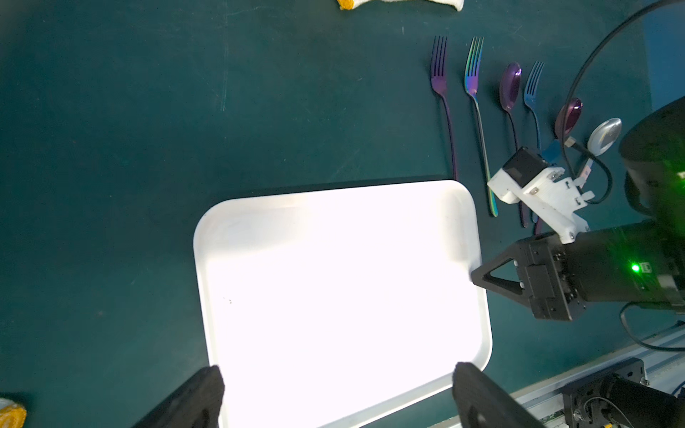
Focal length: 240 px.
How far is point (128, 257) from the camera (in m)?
0.193
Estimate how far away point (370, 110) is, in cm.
26.4
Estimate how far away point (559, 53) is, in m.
0.370
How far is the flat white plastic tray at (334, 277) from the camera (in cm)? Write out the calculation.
Real size ≈ 31.7 cm
Edges: (203, 324), (485, 291)
Apparent size = √((485 − 203)² + (324 − 291)²) = 284 px
Depth = focal length × real size ÷ apparent size = 240 × 31.7 ÷ 284 = 26.8 cm
